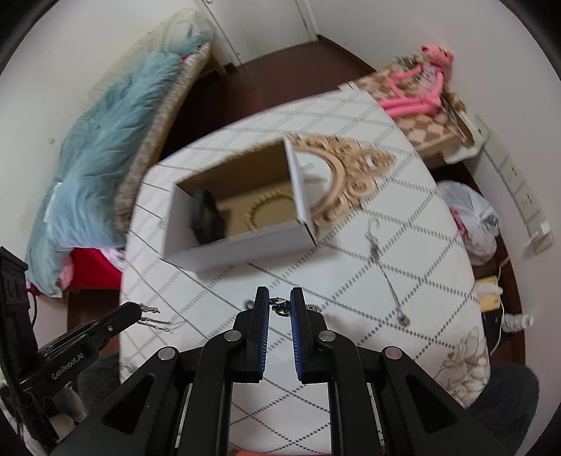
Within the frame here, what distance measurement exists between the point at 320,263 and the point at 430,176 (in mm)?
194

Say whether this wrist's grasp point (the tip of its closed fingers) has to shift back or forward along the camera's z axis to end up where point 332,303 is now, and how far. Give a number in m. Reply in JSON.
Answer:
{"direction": "forward", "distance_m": 0.092}

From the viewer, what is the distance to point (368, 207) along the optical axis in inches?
9.78

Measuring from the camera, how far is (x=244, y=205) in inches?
12.22

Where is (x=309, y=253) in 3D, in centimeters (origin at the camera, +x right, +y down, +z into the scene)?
(3.6, 1.7, 25.3)

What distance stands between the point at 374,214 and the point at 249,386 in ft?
0.832

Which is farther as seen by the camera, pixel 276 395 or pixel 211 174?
pixel 211 174

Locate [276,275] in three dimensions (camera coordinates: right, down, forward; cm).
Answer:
(-0.2, 4.4, 25.5)

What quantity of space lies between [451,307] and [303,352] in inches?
8.08

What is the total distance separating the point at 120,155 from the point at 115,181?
0.095 metres

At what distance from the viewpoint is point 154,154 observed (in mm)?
662

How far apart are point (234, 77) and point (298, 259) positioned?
6.909 feet

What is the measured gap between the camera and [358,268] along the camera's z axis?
0.741 feet

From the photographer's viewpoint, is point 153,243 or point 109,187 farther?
point 109,187

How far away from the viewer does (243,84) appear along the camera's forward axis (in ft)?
4.751

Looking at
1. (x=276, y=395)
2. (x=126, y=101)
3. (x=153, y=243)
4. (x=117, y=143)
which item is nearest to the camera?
(x=276, y=395)

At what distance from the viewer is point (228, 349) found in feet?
0.226

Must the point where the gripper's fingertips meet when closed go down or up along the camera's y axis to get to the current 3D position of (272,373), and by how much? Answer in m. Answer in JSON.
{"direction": "down", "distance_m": 0.115}

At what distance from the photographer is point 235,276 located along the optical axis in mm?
273

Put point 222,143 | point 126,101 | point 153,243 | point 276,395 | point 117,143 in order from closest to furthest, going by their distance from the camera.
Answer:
point 276,395 < point 153,243 < point 222,143 < point 117,143 < point 126,101

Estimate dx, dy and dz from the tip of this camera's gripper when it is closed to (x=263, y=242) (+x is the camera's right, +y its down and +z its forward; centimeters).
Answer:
(-1.7, -3.2, 9.1)

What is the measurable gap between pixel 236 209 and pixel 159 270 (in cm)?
17.1

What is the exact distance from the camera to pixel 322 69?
1.203 metres

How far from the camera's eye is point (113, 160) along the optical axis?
0.474m

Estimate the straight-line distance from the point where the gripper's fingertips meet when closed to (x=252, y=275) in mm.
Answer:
141

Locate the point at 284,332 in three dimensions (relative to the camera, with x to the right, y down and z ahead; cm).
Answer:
(0.6, 10.5, 22.5)

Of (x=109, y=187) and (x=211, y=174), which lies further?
(x=109, y=187)
